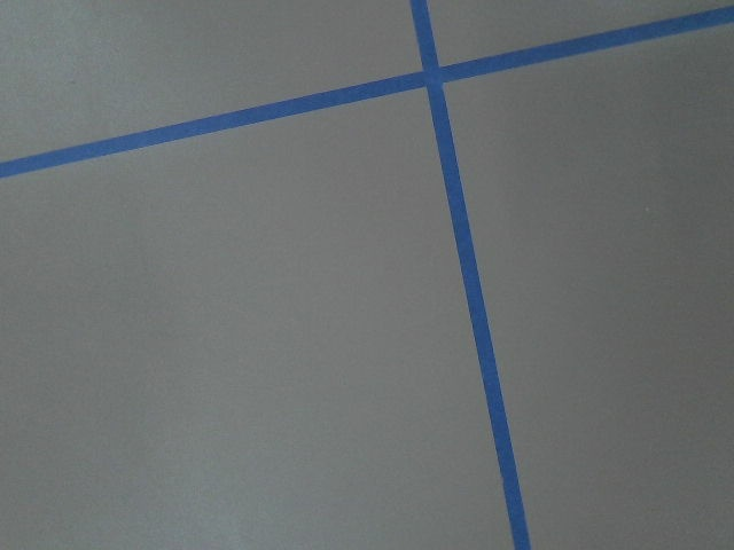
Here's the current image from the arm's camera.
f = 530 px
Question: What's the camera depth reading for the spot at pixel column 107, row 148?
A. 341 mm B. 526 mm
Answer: A

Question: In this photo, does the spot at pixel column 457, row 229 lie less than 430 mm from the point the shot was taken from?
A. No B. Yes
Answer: B

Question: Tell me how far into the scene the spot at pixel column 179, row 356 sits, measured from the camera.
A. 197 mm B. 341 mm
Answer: B

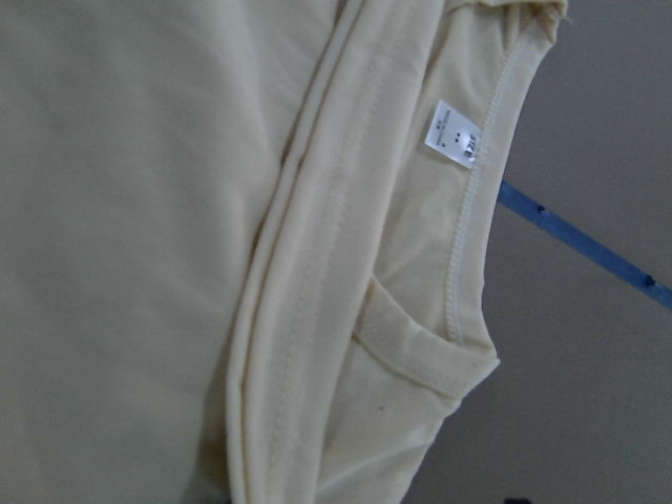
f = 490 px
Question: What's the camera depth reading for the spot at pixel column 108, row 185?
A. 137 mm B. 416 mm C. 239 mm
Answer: A

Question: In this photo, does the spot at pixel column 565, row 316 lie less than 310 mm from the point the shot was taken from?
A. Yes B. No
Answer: A

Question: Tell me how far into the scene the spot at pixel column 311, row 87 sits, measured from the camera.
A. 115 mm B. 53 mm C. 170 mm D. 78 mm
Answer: C

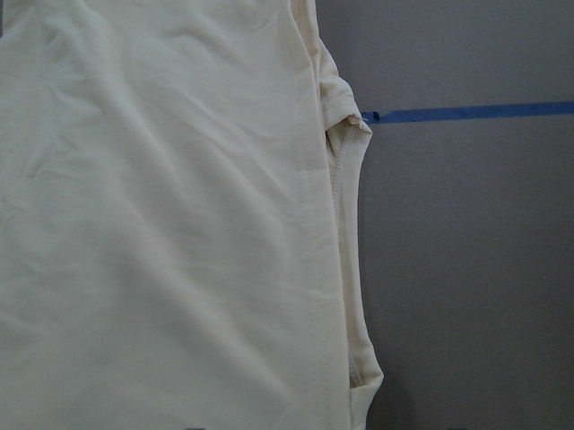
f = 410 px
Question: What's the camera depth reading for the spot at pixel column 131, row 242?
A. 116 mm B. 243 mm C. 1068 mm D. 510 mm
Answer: B

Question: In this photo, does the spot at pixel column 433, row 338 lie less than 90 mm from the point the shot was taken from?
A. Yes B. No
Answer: B

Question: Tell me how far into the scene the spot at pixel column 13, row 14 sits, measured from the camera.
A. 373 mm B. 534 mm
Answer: A

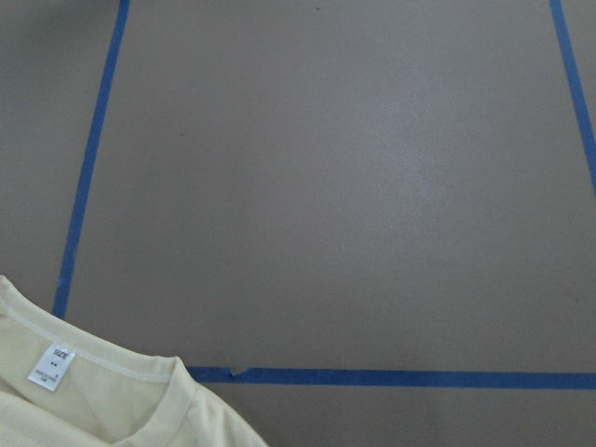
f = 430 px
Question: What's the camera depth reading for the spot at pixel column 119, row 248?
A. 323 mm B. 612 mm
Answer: A

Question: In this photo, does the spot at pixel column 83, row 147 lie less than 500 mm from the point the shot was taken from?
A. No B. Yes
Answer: B

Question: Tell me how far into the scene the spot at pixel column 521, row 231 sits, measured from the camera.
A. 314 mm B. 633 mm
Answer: A

